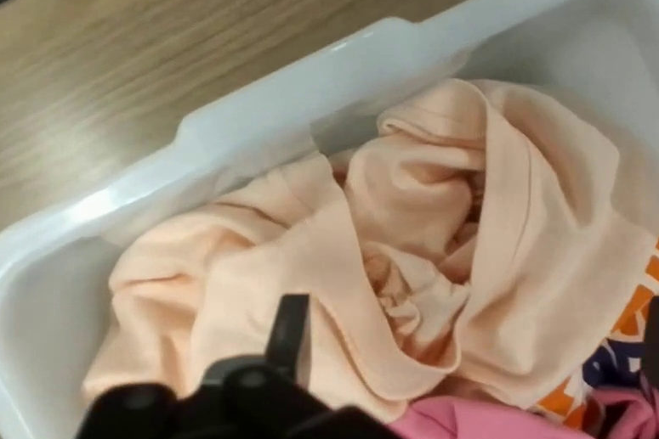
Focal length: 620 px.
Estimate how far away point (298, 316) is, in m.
0.14
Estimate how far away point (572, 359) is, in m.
0.24
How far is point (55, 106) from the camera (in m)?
0.28
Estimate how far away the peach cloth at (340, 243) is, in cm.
23.2
